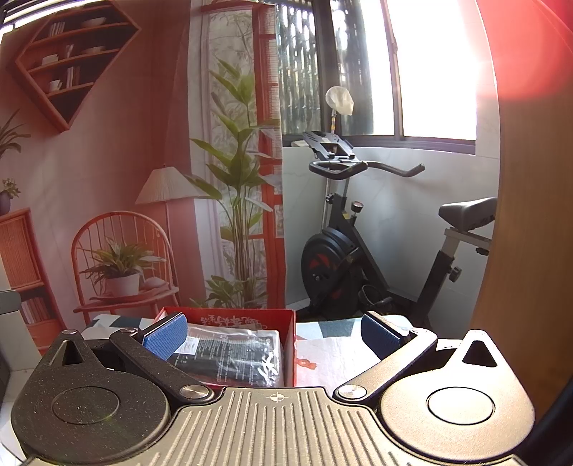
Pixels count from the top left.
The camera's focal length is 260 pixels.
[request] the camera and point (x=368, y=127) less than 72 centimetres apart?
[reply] No
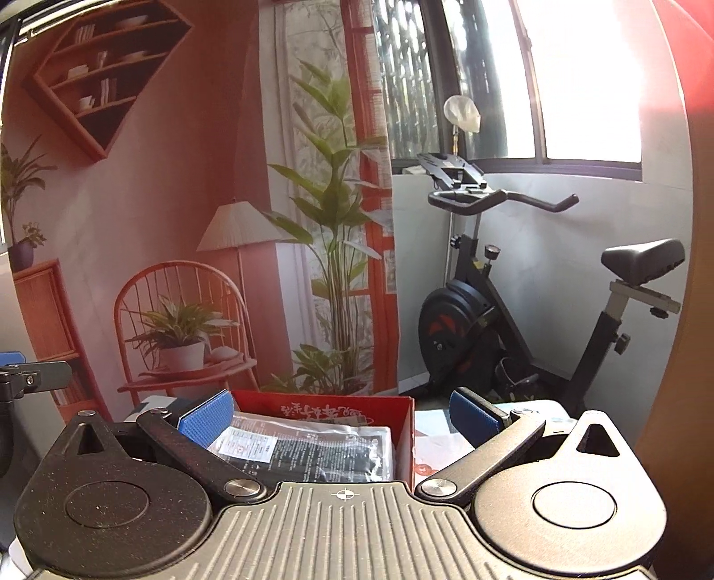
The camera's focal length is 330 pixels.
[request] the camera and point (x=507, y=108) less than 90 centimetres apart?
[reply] No
